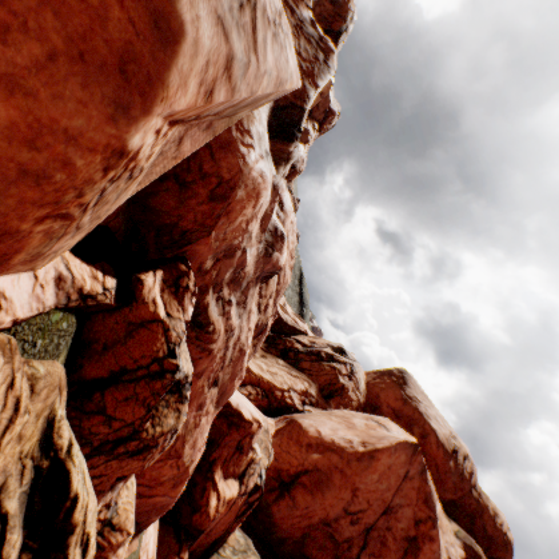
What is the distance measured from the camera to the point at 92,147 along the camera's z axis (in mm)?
1865

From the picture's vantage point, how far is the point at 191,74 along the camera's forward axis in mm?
2062

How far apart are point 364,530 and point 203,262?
102 ft

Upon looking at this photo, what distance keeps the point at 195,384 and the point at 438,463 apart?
4143 centimetres

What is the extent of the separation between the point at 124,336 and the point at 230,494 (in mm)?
15385

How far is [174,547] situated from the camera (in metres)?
15.5

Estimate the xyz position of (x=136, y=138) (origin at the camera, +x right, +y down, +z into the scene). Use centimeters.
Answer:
(-72, -71, 204)

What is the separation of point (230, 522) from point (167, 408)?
56.1ft

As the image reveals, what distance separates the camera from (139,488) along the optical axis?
740 centimetres

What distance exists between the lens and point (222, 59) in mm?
2253

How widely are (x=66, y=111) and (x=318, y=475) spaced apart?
28166mm

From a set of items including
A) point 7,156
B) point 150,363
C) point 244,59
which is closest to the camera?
point 7,156

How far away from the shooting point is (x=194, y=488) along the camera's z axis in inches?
628

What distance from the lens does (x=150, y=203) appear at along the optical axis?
14.6ft

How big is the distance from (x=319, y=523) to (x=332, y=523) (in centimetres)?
122

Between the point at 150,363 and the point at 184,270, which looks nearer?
the point at 150,363

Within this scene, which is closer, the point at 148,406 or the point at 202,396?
the point at 148,406

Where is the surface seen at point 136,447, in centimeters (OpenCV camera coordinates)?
(-156, 181, 450)

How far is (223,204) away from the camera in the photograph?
4828mm

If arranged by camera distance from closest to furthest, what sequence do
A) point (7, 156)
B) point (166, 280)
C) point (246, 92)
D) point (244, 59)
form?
1. point (7, 156)
2. point (244, 59)
3. point (246, 92)
4. point (166, 280)

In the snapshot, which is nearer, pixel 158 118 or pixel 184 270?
pixel 158 118

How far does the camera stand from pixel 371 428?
31496mm

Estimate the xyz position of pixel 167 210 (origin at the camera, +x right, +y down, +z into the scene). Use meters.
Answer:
(-1.25, -0.77, 4.56)
